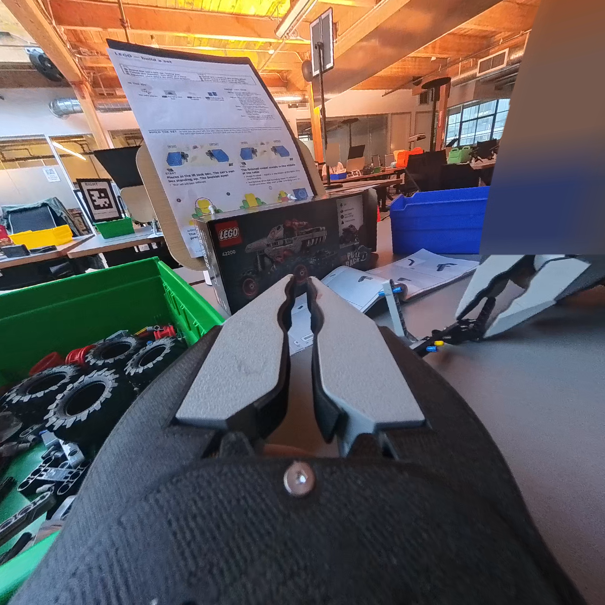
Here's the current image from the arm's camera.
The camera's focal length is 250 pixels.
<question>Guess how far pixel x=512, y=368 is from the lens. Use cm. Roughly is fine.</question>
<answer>23 cm</answer>
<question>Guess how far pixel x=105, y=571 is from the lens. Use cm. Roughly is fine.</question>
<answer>4 cm</answer>
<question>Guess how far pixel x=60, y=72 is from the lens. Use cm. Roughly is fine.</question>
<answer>390 cm</answer>
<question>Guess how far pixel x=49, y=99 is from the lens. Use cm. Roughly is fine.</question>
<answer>471 cm</answer>
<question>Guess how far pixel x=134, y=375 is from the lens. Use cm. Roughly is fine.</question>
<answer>23 cm</answer>
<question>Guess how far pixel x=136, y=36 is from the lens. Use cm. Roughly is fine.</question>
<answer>418 cm</answer>
